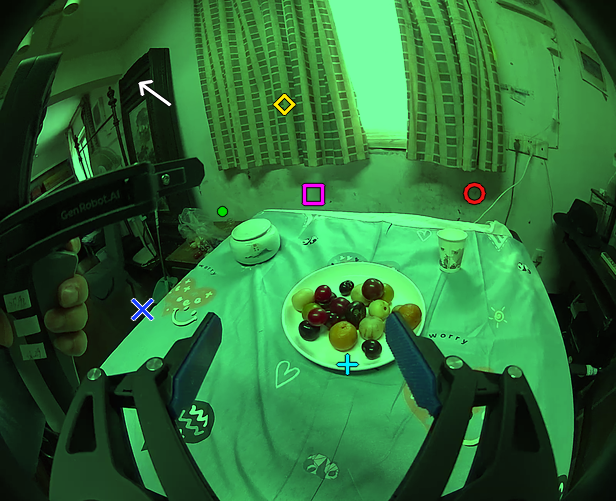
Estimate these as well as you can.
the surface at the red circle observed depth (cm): 90.8
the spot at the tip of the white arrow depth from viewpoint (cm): 106.5
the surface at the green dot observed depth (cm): 161.5
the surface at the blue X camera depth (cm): 172.5
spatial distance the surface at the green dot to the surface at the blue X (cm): 119.3
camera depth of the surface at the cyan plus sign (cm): 33.3
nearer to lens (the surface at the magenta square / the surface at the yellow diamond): surface at the yellow diamond
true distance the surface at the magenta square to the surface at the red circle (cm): 85.9
